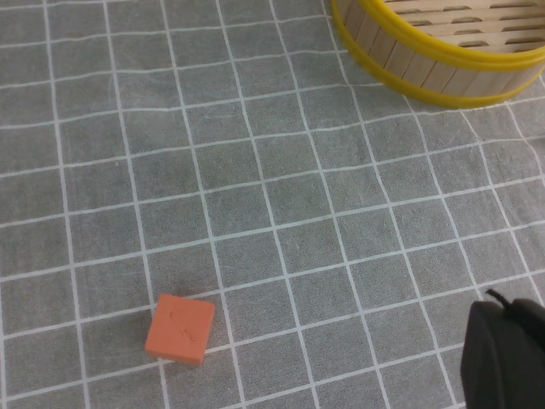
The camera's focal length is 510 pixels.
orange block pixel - 179,329
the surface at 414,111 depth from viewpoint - 45.5 centimetres
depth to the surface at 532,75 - 43.5 centimetres
